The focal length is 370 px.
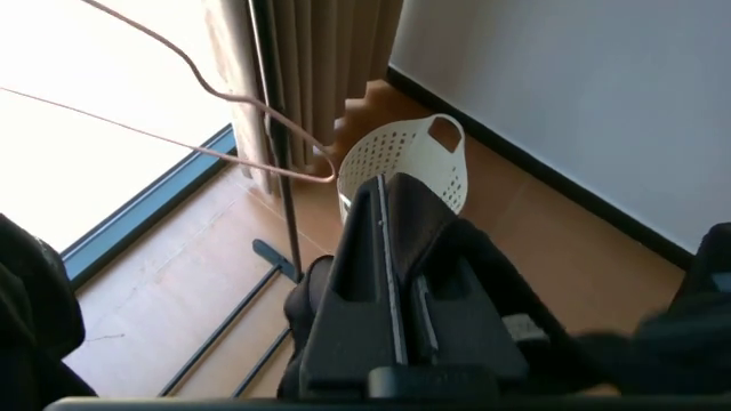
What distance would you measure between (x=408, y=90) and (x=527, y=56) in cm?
53.5

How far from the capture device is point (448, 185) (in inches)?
47.69

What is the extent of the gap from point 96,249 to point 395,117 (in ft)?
3.933

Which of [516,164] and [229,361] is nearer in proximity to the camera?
[229,361]

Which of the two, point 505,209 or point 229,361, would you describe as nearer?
point 229,361

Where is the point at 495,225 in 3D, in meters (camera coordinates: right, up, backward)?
(0.500, -0.077, -1.408)

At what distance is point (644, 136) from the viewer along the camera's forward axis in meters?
1.155

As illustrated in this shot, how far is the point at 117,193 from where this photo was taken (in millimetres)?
1272

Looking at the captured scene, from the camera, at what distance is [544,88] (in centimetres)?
124.6

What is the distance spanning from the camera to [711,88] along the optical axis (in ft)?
3.181

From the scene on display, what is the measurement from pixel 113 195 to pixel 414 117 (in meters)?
1.182

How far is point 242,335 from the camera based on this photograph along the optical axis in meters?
1.139

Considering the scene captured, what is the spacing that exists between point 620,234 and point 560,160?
379mm

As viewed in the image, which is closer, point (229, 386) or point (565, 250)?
point (229, 386)

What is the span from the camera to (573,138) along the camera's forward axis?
1.308m

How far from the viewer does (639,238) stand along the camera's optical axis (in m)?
1.405

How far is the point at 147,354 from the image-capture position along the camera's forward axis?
108.4cm

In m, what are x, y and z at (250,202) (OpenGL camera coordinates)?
(-0.410, 0.009, -1.361)

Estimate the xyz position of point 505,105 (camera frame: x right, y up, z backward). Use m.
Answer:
(0.531, 0.371, -1.386)

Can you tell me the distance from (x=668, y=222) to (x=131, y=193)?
189.4 cm

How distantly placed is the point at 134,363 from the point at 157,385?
0.096 meters
